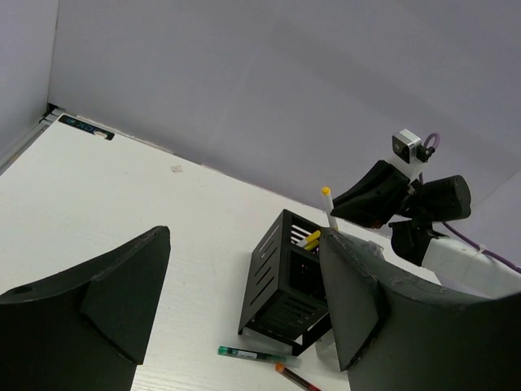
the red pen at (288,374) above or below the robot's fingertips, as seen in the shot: below
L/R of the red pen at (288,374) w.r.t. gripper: right
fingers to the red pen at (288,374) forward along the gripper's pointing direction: 0.018 m
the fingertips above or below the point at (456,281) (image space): above
